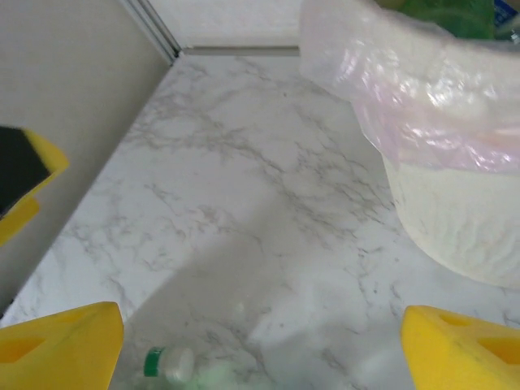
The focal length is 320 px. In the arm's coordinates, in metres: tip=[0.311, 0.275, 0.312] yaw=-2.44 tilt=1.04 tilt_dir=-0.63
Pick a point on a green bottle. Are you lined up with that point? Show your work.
Green bottle: pixel (461, 18)
Spot straight below the gripper: (370, 375)
Gap right in the picture ≈ 0.106 m
Gap up in the picture ≈ 0.169 m
Picture right, in the arm's axes = (cos(yaw), sin(yaw)) = (cos(-2.44), sin(-2.44)) = (-0.764, -0.645)
Picture up, in the arm's axes = (-sin(yaw), cos(yaw)) = (0.645, -0.764)
Move = gap right × picture right + gap up × picture up = 0.106 × (-0.764, -0.645) + 0.169 × (0.645, -0.764) = (0.028, -0.197) m
Target = tip + move = (0.311, 0.275) + (0.028, -0.197) = (0.339, 0.078) m
Distance to move = √(0.028² + (-0.197)²) = 0.199 m
Lined up (within 0.02 m)? 0.199 ≥ 0.02, so no
